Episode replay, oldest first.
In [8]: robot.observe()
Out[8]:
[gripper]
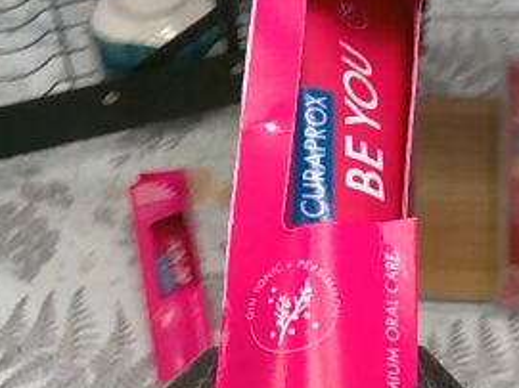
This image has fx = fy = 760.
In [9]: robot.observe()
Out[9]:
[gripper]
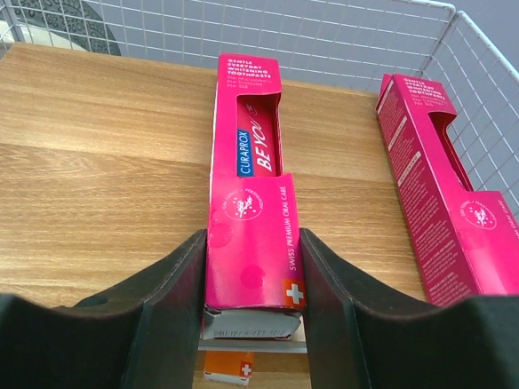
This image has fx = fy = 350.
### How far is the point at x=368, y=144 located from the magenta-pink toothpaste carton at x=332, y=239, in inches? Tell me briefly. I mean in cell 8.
Just about 1.0 inches.

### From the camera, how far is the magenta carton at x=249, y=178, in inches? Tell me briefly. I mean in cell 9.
About 5.9 inches from the camera.

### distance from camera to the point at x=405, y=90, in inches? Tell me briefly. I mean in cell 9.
Around 8.6 inches.

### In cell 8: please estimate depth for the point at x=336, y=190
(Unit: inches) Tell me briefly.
Somewhere near 5.4 inches.

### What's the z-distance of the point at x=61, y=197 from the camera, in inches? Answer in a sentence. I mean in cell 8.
The depth is 22.5 inches.

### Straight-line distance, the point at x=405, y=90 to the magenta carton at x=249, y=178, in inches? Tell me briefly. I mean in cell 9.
About 5.1 inches.

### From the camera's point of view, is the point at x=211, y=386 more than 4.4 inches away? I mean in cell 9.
yep

